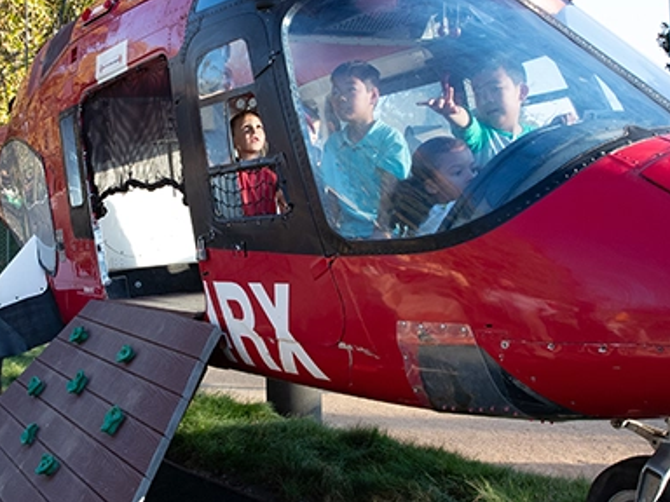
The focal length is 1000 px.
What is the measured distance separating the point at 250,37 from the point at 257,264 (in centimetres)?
95

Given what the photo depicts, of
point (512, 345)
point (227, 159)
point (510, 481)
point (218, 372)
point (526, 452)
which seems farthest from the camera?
point (218, 372)

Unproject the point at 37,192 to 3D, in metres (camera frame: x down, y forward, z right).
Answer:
(-0.41, 6.82, -2.08)

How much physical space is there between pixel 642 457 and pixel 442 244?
4.05ft

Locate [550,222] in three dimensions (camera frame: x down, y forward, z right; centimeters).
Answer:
(-9, 325, 67)

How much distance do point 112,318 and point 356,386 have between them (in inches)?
71.4

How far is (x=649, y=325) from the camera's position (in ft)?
10.1

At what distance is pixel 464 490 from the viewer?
5.29 meters

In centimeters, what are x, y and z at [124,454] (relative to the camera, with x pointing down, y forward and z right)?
(83, 404, -86)

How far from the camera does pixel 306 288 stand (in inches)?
157

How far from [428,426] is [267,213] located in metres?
4.62

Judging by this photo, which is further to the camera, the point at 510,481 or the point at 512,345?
the point at 510,481

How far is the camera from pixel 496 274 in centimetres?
335

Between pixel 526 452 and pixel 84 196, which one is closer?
pixel 84 196

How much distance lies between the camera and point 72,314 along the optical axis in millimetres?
6508

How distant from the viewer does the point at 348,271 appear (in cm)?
378

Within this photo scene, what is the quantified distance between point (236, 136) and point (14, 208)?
3.87m

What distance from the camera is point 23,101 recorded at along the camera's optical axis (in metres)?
7.08

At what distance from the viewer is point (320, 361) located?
4058 millimetres

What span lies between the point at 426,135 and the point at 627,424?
4.42 feet

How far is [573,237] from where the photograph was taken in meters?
3.21

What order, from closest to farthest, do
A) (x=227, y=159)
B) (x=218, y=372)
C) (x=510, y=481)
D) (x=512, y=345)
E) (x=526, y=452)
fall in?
(x=512, y=345) → (x=227, y=159) → (x=510, y=481) → (x=526, y=452) → (x=218, y=372)

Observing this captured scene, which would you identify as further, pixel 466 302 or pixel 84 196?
pixel 84 196
